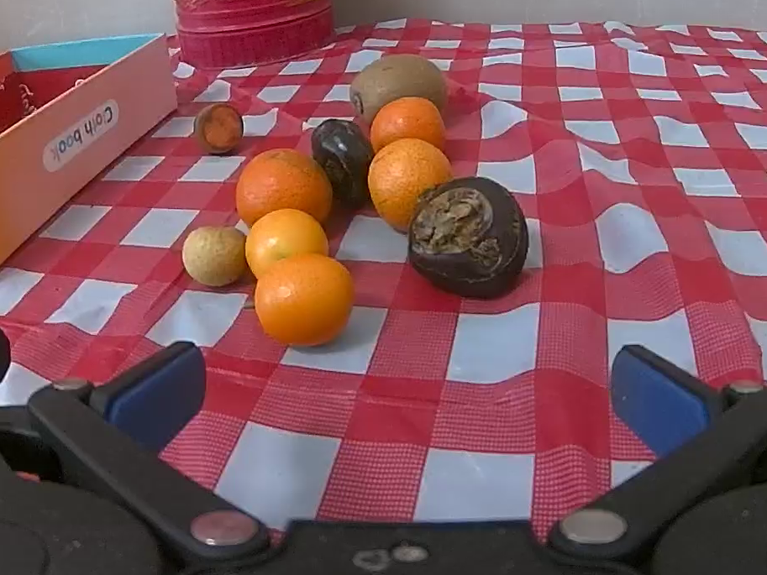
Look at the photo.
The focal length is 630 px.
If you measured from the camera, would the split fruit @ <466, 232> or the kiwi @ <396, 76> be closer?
the split fruit
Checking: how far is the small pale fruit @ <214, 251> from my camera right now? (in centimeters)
roughly 23.5 centimeters
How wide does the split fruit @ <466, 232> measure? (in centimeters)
roughly 4.3 centimeters
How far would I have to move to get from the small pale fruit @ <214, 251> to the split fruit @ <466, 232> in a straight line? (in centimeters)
roughly 9.7 centimeters
